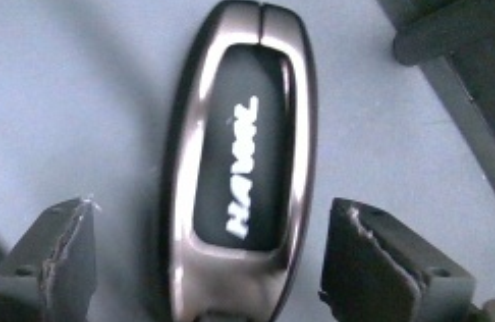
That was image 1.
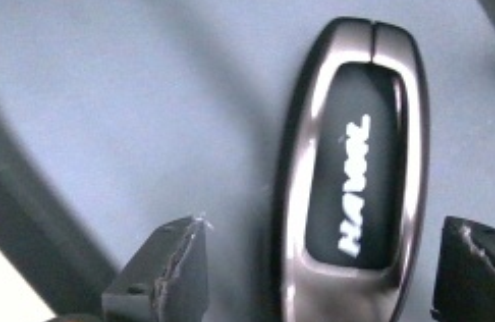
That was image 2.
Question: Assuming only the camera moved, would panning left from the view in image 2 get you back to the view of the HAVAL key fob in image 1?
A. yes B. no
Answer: B. no

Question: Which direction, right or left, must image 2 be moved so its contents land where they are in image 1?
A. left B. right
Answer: A. left

